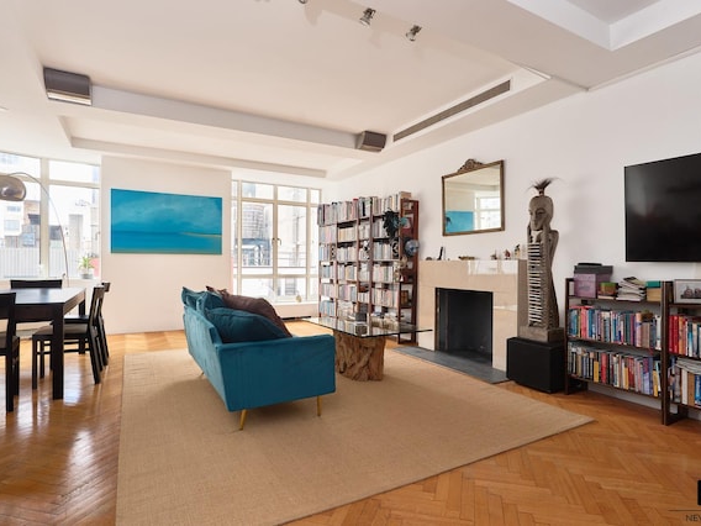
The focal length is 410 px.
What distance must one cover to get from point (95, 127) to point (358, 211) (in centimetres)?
390

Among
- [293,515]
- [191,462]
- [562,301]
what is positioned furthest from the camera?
[562,301]

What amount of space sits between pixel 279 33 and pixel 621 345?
386cm

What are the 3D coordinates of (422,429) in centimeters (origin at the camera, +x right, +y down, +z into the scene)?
(52, 119, 291)

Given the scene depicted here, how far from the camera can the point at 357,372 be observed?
4.14 m

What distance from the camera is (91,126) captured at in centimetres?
557

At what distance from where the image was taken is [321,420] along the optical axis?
3072 mm

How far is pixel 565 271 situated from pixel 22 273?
7666 millimetres

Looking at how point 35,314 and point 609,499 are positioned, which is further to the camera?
point 35,314

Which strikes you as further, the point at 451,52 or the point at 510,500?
the point at 451,52

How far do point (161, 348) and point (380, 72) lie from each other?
4562 millimetres

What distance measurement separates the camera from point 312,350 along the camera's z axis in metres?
3.04

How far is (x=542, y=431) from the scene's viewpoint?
9.33ft

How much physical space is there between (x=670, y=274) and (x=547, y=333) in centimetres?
109

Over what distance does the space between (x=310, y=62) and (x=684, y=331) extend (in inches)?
149

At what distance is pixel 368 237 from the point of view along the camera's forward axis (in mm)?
6553

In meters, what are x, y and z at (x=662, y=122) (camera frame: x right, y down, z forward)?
(2.56, -1.15, 3.27)

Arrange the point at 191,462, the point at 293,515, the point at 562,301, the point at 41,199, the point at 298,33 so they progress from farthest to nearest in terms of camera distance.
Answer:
the point at 41,199 → the point at 562,301 → the point at 298,33 → the point at 191,462 → the point at 293,515

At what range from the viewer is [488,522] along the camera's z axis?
187 cm

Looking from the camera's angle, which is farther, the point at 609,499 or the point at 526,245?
the point at 526,245

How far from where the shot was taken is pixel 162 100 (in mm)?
4715

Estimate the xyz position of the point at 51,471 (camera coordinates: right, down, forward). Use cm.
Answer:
(-169, 118, 235)

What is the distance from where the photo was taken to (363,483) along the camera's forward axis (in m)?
2.19
